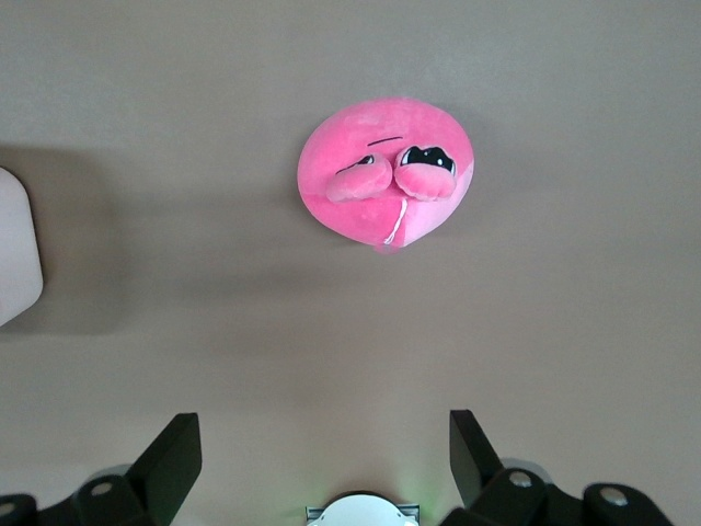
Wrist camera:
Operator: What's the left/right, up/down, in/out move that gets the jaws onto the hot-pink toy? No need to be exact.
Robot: Right by 4 centimetres / up by 12 centimetres / forward by 21 centimetres.
